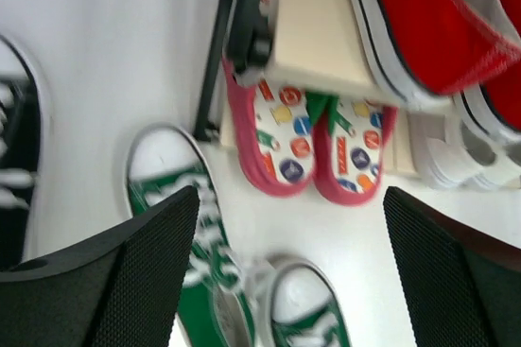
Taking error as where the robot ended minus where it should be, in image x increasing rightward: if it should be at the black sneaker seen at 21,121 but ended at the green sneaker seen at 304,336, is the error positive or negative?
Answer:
positive
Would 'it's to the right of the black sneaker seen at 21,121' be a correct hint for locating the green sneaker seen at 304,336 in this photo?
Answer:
yes
